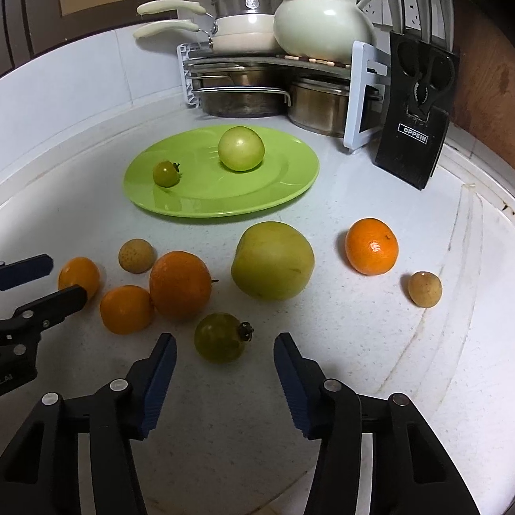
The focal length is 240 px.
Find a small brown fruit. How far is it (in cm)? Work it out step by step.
Pixel: (136, 256)
Endpoints: (129, 272), (145, 240)
Apparent span = sqrt((145 - 129)**2 + (272 - 240)**2) = 36 px
True span ~ 2.6 cm
Depth = focal length * true span / apparent span = 240 * 2.6 / 36 = 17.3 cm
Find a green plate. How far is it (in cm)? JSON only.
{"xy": [209, 190], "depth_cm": 23.5}
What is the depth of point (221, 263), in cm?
18.1
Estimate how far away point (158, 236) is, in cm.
20.6
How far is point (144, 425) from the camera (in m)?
0.061
